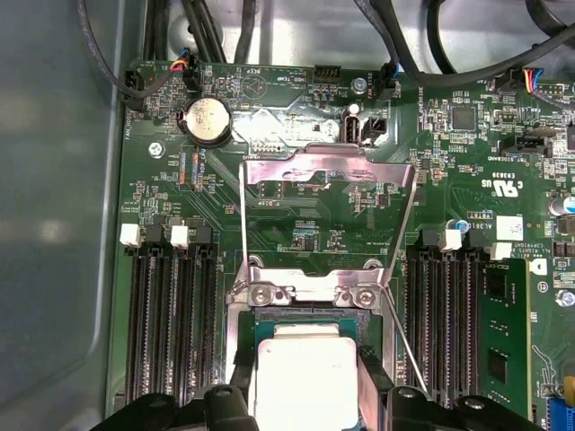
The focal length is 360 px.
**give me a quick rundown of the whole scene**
A green circuit board sits in a grey metal enclosure, with a metal socket frame in the middle and memory slots on both sides. Black cables run across the top, and a round coin battery sits near the upper left. Black gripper parts come in from the bottom edge around a pale, overexposed square block.

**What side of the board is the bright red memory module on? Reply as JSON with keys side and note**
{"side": "right", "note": "the module is green, not red"}

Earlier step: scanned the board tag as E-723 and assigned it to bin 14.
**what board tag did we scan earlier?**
Board tag E-723

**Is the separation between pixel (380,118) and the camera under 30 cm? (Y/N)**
Y

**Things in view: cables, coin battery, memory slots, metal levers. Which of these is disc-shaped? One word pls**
Battery

